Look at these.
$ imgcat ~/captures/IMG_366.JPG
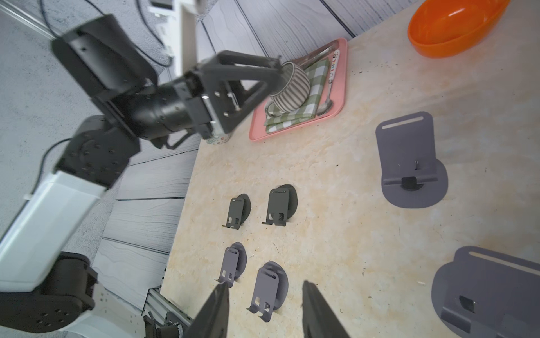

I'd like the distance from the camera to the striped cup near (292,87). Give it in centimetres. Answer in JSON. {"answer_cm": 43.9}
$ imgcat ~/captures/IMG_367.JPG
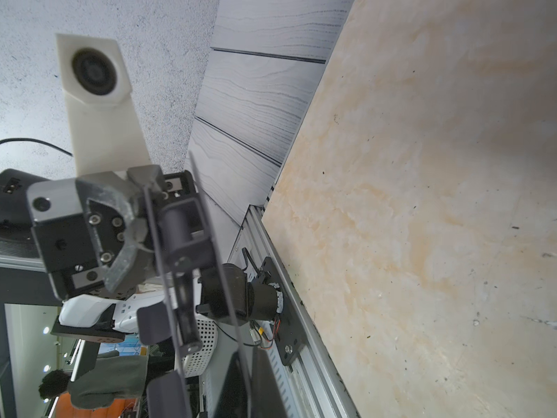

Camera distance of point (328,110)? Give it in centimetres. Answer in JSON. {"answer_cm": 43.4}
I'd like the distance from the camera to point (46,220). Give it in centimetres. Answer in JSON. {"answer_cm": 11.5}
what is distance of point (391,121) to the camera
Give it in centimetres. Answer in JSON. {"answer_cm": 31.8}
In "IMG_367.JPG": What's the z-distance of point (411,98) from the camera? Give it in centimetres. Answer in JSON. {"answer_cm": 30.1}
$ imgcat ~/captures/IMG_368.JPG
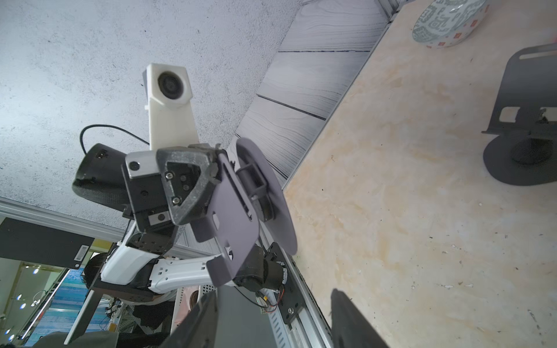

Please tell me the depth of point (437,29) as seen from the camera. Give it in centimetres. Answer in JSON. {"answer_cm": 36.8}
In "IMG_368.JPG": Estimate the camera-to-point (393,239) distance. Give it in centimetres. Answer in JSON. {"answer_cm": 33.3}
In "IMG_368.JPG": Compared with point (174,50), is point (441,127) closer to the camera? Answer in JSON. {"answer": true}
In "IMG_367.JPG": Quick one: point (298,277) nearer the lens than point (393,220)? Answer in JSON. {"answer": false}
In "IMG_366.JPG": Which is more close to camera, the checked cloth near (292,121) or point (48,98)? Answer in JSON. {"answer": "checked cloth near (292,121)"}
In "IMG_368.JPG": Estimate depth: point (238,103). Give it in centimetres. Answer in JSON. {"answer_cm": 57.8}
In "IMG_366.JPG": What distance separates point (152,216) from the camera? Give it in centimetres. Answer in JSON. {"answer_cm": 76.4}
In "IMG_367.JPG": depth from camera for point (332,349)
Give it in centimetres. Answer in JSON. {"answer_cm": 31.0}
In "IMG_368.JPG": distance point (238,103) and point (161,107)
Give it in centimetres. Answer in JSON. {"answer_cm": 43.8}
